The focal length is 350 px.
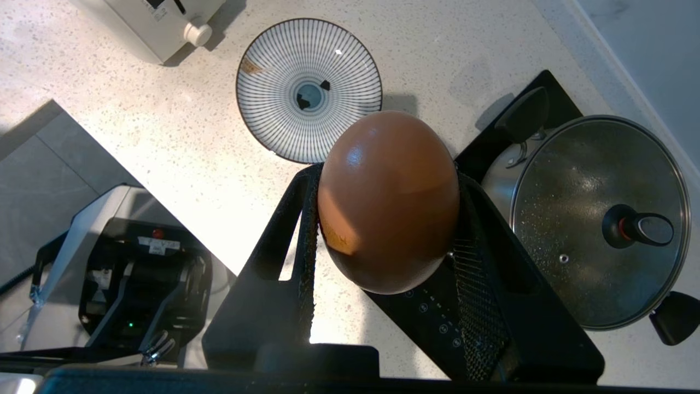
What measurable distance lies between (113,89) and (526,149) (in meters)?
0.500

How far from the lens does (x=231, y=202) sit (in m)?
0.451

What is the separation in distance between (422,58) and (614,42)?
0.288 meters

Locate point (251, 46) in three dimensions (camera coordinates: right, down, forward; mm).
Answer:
(-121, -187, 429)

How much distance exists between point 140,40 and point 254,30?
15.5 cm

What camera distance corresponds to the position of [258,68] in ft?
1.446

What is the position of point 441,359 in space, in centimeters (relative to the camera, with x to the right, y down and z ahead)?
(12.7, 22.2, 48.8)

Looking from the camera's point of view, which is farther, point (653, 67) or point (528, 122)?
point (653, 67)

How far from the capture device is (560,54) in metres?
0.545

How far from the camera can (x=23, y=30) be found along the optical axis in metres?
0.394

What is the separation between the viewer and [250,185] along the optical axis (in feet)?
1.494

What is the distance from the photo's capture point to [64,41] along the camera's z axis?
0.404 m

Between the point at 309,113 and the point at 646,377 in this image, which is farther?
the point at 646,377

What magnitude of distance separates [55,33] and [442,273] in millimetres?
558

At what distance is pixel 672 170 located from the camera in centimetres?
42.5

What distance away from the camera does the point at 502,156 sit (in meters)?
0.468

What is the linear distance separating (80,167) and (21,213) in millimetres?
225

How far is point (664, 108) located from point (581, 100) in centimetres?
11.7

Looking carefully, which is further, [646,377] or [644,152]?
[646,377]

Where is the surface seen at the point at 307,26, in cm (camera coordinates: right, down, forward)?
(-5.5, -21.9, 44.4)

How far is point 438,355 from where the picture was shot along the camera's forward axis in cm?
48.8
